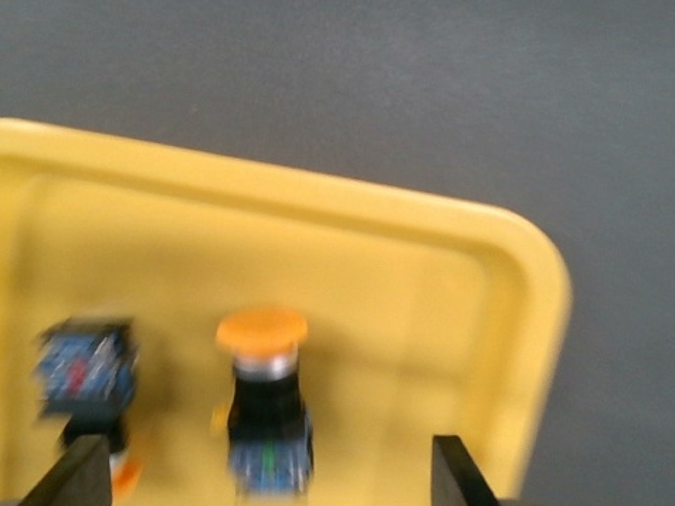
Operator: Give me the range from the camera to pixel (600, 326). Answer in millimetres. Leave out the unit.
Robot: 259
Operator: What's the depth to pixel (410, 471) (millimetres)? Leave out the unit.
Robot: 269
Operator: what is distance of pixel (590, 288) to the camera
Answer in millimetres. Leave out the unit.
Robot: 256
